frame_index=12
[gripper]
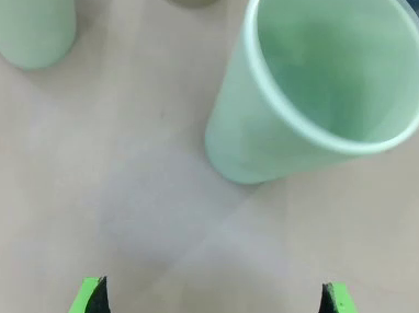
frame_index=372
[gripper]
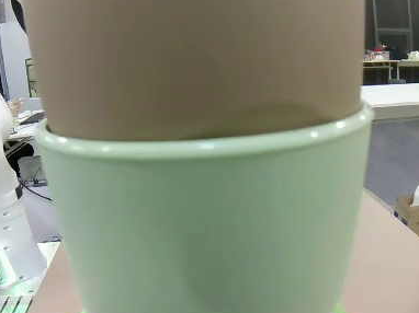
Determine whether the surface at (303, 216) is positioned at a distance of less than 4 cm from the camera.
no
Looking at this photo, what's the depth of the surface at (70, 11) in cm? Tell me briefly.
Depth: 6.1 cm.
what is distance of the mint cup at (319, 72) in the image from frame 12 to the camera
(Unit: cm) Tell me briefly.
Maybe 21.9 cm.
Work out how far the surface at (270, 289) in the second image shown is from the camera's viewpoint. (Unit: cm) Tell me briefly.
I'd estimate 7.2 cm.
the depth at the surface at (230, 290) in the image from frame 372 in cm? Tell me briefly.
Maybe 7.0 cm.
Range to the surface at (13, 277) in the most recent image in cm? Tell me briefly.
I'd say 75.6 cm.
